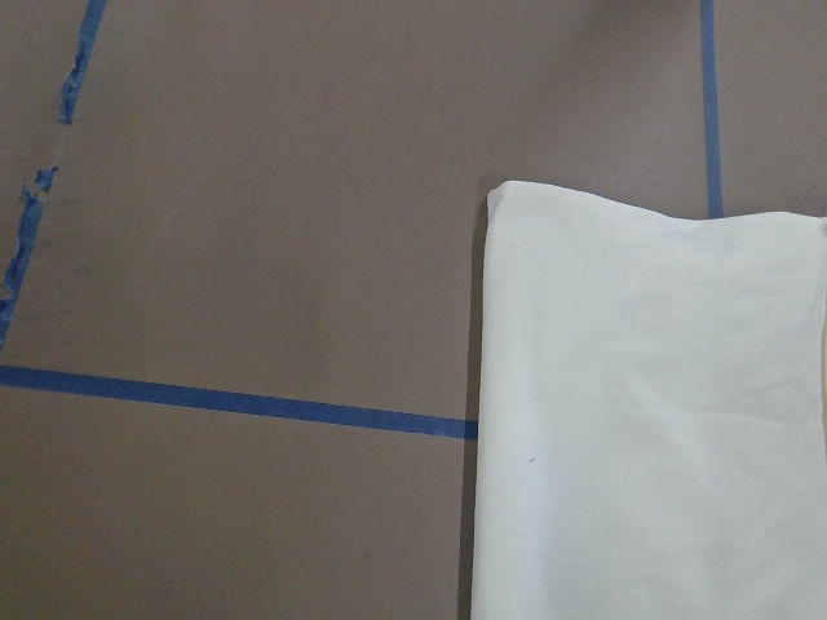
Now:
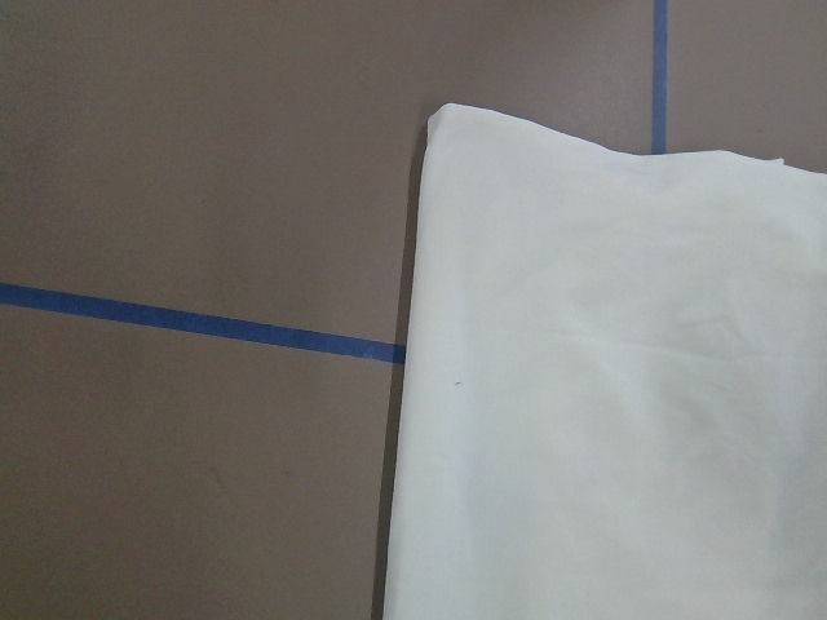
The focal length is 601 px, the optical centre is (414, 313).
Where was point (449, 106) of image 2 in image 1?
[509, 183]
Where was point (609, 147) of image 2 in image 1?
[667, 212]
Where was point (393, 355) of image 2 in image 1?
[464, 431]
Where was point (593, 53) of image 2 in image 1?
[646, 119]
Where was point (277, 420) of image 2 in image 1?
[355, 502]
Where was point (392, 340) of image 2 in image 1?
[463, 416]
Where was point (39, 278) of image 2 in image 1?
[125, 368]
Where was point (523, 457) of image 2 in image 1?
[600, 533]
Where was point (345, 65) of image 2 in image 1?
[406, 144]
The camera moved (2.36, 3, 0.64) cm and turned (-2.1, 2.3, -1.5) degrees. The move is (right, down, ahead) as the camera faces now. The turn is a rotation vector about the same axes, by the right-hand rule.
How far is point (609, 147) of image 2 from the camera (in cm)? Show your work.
In image 1: (667, 212)
Lens distortion: small
Without the rotation = (667, 212) rotated by (2.1, -2.3, 1.5) degrees = (643, 197)
Disparity in y = 197 − 147 = 50 px
Pixels from centre = 197 − 313 = -116 px
Depth = (focal length × move down − pixels from centre × move ahead) ÷ disparity = (601 × 3 − (-116) × 0.64) ÷ 50 = (1803 − (-74.24)) ÷ 50 = 1877.24 ÷ 50 = 37.5 cm
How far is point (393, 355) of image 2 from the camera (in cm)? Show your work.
In image 1: (464, 431)
Lens distortion: small
Without the rotation = (464, 431) rotated by (2.1, -2.3, 1.5) degrees = (437, 409)
Disparity in y = 409 − 355 = 54 px
Pixels from centre = 409 − 313 = 96 px
Depth = (focal length × move down − pixels from centre × move ahead) ÷ disparity = (601 × 3 − 96 × 0.64) ÷ 54 = (1803 − 61.44) ÷ 54 = 1741.56 ÷ 54 = 32.3 cm
